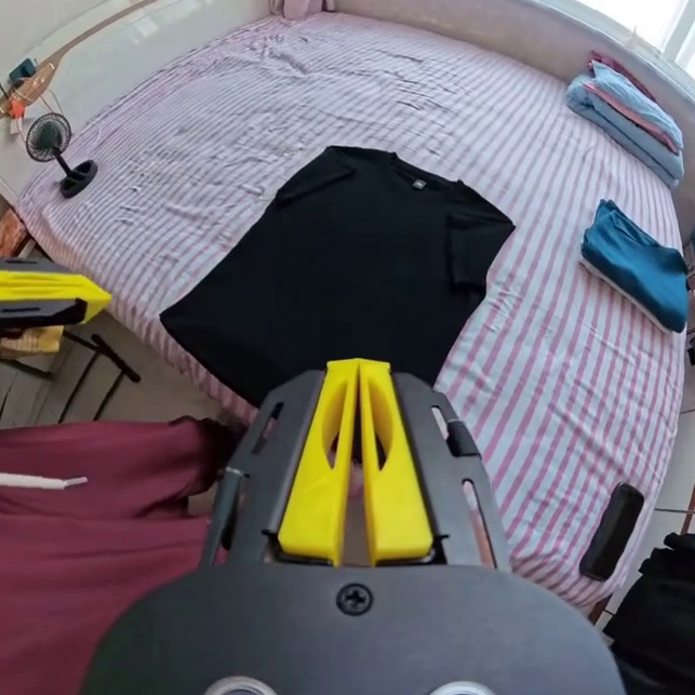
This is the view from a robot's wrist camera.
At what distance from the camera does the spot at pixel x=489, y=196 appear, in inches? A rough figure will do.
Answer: 34 inches from the camera.
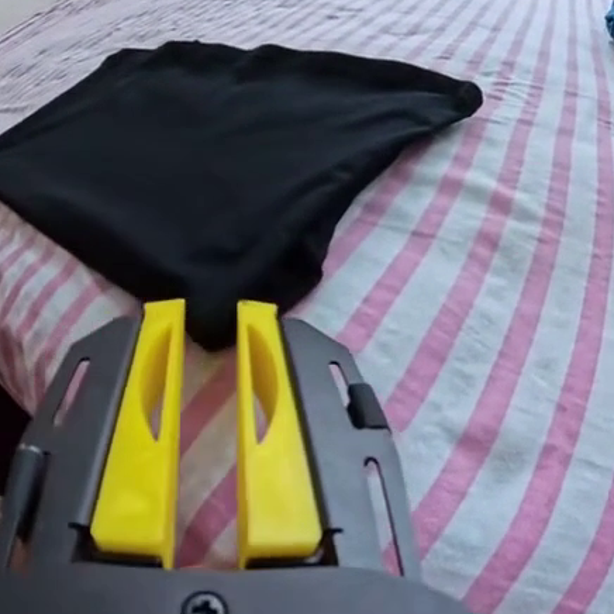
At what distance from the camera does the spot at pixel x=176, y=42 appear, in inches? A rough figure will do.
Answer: 23 inches from the camera.
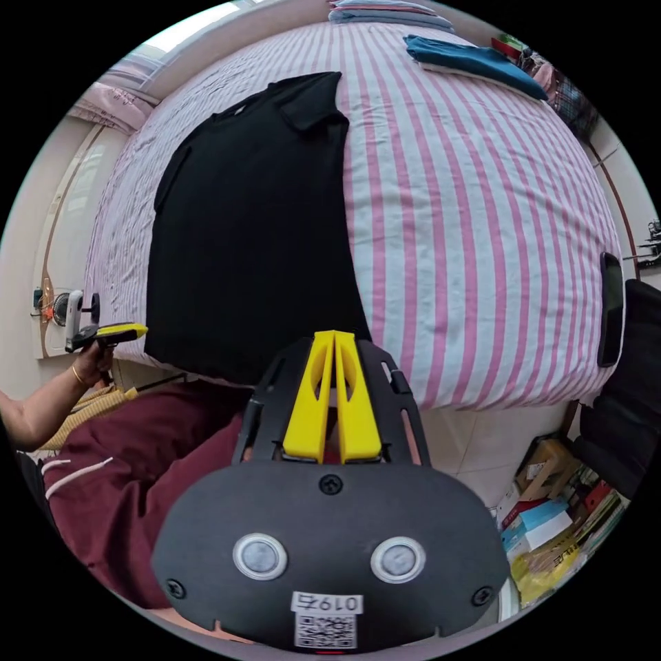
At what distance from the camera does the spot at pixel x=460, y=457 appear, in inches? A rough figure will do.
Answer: 39 inches from the camera.
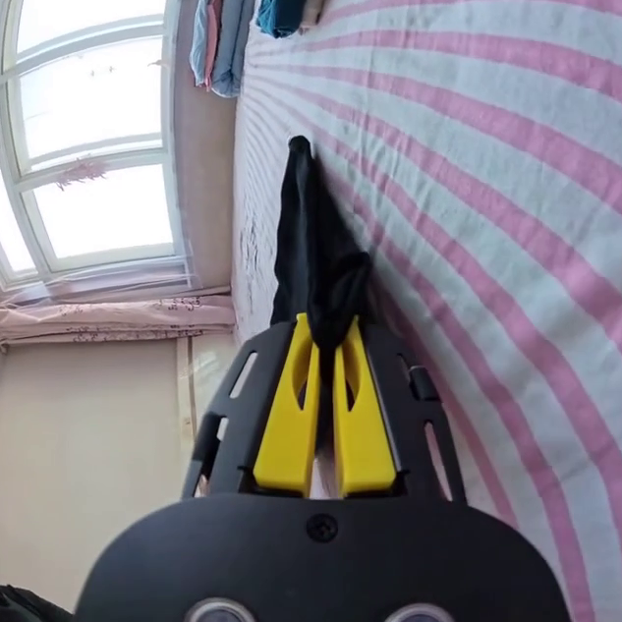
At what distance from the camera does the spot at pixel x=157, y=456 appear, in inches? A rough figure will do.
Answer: 84 inches from the camera.
